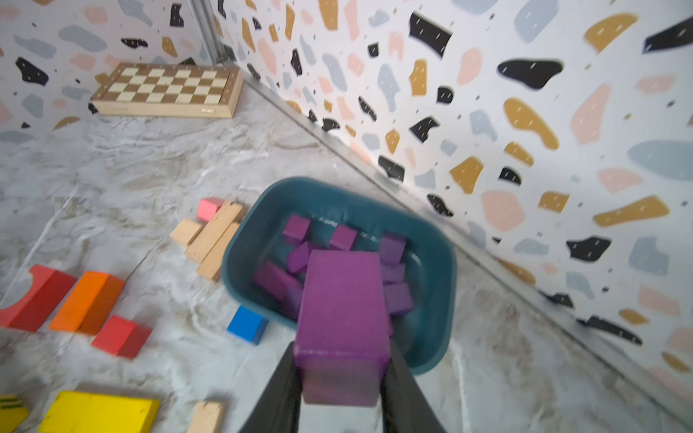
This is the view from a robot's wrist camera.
- How far off is the purple cube @ (343,340) from whoever took this picture? Answer in meters.
- approx. 0.076 m
- To grasp the purple cube @ (343,340), what opening width is needed? Answer in meters.
- approx. 0.030 m
- Please tell me the depth of the purple bar brick @ (398,295) as seen from the camera. Answer in meters.
- approx. 0.282 m
